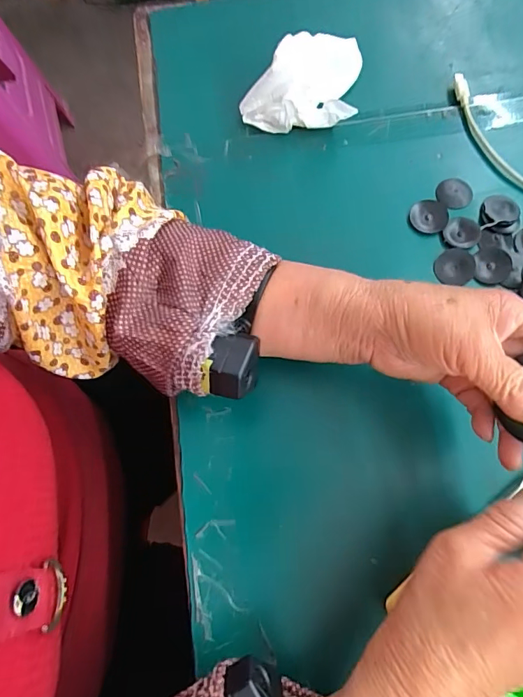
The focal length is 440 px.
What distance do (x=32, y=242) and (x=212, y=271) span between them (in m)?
0.09

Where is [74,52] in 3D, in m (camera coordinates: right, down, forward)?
(-0.528, -0.842, 1.293)

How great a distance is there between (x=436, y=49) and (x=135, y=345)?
1.194ft

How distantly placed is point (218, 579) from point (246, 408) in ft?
0.34

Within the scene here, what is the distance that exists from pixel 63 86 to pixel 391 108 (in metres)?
1.28

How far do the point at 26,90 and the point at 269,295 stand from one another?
1.06 metres

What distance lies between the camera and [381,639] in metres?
0.20

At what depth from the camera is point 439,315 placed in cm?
21.2

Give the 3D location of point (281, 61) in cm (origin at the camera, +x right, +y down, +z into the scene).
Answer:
(1.5, -20.6, 31.4)

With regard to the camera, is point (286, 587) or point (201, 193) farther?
point (201, 193)

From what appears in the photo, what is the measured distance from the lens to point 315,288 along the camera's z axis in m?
0.24

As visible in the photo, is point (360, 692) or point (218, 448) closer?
point (360, 692)

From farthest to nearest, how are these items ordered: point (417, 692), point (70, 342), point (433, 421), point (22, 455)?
point (433, 421)
point (70, 342)
point (22, 455)
point (417, 692)

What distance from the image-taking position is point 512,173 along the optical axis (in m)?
0.34

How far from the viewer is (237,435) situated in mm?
292

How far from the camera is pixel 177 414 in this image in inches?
11.61

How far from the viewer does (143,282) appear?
245 mm

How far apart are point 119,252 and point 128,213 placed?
2.5 centimetres

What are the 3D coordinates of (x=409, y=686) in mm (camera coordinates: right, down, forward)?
(64, 145, 184)

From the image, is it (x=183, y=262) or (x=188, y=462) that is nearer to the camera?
(x=183, y=262)

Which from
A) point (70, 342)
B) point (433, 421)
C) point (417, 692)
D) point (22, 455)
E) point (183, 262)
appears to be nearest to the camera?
point (417, 692)

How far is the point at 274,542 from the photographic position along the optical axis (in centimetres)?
27.3

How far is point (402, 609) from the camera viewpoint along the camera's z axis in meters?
0.20
